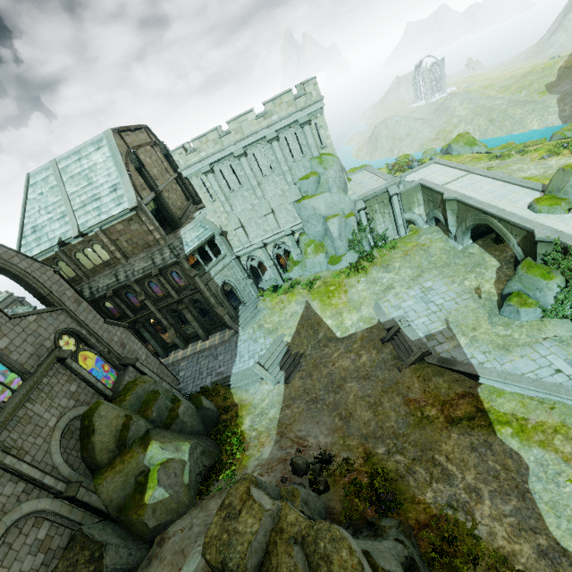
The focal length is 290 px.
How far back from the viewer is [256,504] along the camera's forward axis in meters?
10.5

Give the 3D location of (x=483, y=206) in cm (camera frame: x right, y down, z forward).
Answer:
(1455, -588, 2102)

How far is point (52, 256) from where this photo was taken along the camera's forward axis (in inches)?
1031

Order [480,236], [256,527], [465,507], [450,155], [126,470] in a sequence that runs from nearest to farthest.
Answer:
1. [256,527]
2. [465,507]
3. [126,470]
4. [480,236]
5. [450,155]

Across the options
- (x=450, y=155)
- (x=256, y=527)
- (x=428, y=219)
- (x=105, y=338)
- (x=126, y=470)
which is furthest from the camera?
(x=450, y=155)

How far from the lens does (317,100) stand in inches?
953

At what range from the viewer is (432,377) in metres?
18.4

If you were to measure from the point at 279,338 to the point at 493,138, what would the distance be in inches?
2584

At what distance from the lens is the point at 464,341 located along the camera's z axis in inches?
741

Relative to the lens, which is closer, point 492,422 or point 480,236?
point 492,422

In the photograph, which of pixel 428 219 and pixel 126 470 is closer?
pixel 126 470

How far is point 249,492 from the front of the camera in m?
10.9

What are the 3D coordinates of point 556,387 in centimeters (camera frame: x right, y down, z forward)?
(1394, 523, 1474)

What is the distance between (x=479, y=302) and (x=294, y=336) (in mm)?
14687

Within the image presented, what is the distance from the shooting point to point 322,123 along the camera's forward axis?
25469mm

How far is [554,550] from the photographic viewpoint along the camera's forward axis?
11.6 meters

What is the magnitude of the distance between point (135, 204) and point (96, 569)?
22711 millimetres

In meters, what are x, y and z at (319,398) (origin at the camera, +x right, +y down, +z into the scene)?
(2.52, 8.43, 21.48)

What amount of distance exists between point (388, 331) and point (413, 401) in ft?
19.5

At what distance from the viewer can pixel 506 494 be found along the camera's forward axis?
44.0 ft

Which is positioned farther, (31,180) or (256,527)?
(31,180)

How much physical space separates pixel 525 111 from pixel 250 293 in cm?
6706

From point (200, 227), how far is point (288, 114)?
1295 centimetres
